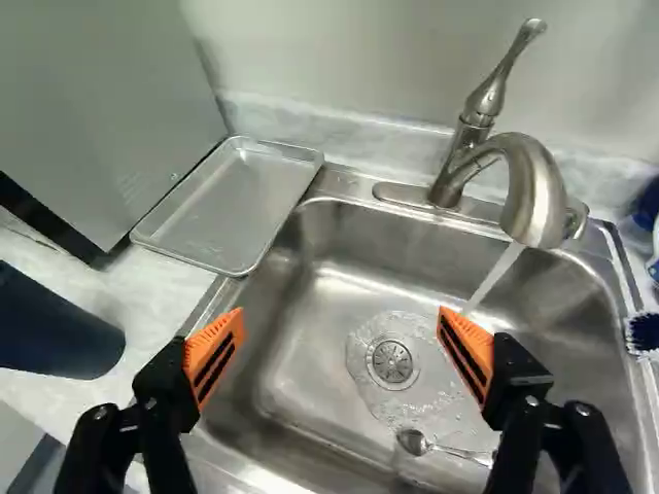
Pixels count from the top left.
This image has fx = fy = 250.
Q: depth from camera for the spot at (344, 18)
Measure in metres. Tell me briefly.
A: 0.380 metres from the camera.
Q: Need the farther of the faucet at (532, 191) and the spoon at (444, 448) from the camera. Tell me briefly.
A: the spoon
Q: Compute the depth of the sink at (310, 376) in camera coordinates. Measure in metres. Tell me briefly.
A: Approximately 0.503 metres.
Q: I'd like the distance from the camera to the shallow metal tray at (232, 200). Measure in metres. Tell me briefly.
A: Around 0.490 metres.
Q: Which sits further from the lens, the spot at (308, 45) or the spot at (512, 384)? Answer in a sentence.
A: The spot at (308, 45), it's more distant.
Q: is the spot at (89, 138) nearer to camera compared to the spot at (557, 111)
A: Yes
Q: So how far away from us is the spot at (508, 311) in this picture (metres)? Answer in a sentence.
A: It's about 0.522 metres away.
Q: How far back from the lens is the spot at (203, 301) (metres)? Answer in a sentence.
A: The spot at (203, 301) sits about 0.372 metres away.
